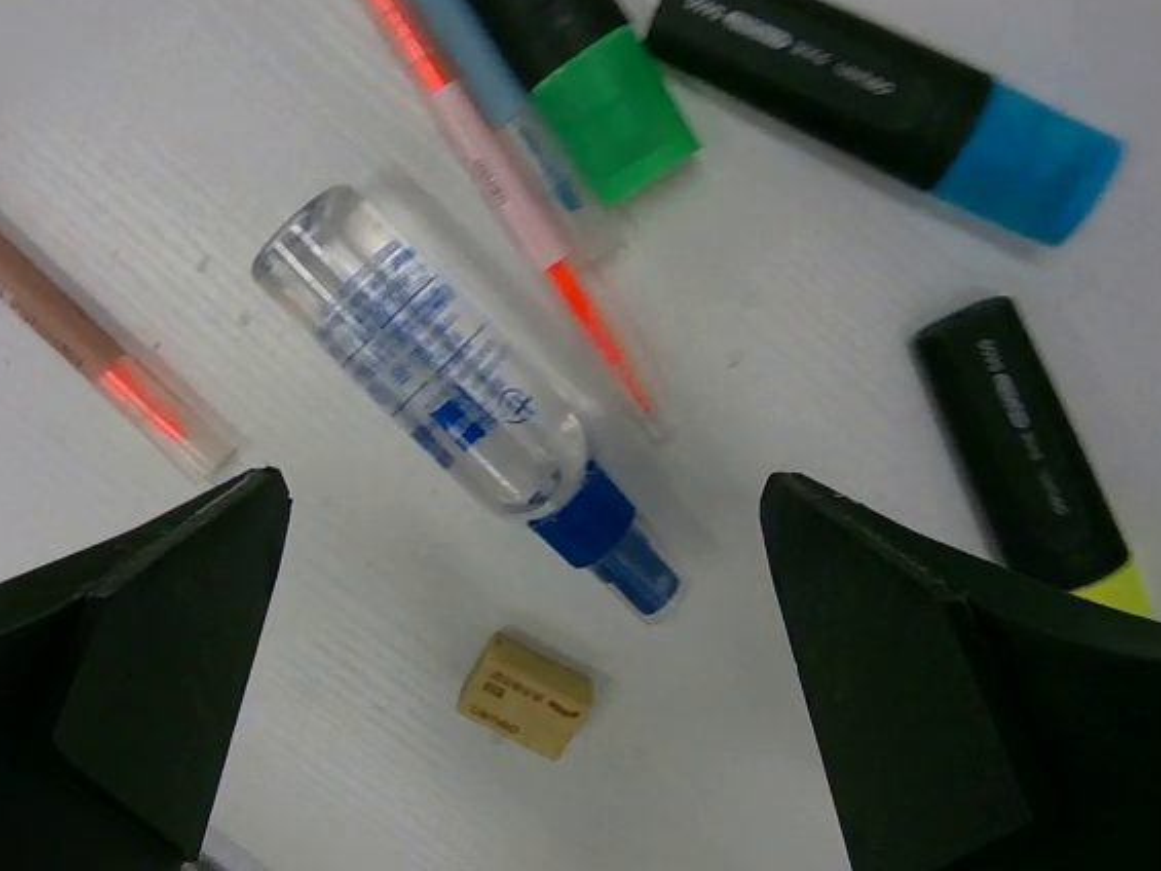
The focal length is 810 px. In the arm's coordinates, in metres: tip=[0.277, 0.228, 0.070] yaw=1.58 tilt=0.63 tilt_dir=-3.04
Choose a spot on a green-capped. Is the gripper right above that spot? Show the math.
Green-capped: at (557, 29)
Going straight down, the gripper lands at: (535, 413)
Gap right in the picture ~ 0.006 m
Gap up in the picture ~ 0.087 m
Picture right, in the arm's axes = (cos(yaw), sin(yaw)) = (cos(1.58), sin(1.58)) = (-0.009, 1.000)
Picture up, in the arm's axes = (-sin(yaw), cos(yaw)) = (-1.000, -0.009)
Move = gap right * picture right + gap up * picture up = 0.006 * (-0.009, 1.000) + 0.087 * (-1.000, -0.009) = (-0.087, 0.005) m
Goal = tip + move = (0.277, 0.228) + (-0.087, 0.005) = (0.190, 0.233) m
Distance to move = sqrt((-0.087)**2 + 0.005**2) = 0.087 m
Lined up (within 0.02 m)? 0.087 >= 0.02, so no
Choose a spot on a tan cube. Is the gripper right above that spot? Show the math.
Tan cube: at (527, 693)
Going straight down, the gripper lands at: (535, 413)
Gap right in the picture ~ -0.004 m
Gap up in the picture ~ -0.081 m
Picture right, in the arm's axes = (cos(yaw), sin(yaw)) = (cos(1.58), sin(1.58)) = (-0.009, 1.000)
Picture up, in the arm's axes = (-sin(yaw), cos(yaw)) = (-1.000, -0.009)
Move = gap right * picture right + gap up * picture up = -0.004 * (-0.009, 1.000) + (-0.081) * (-1.000, -0.009) = (0.081, -0.003) m
Goal = tip + move = (0.277, 0.228) + (0.081, -0.003) = (0.358, 0.225) m
Distance to move = sqrt(0.081**2 + (-0.003)**2) = 0.081 m
Lined up (within 0.02 m)? 0.081 >= 0.02, so no
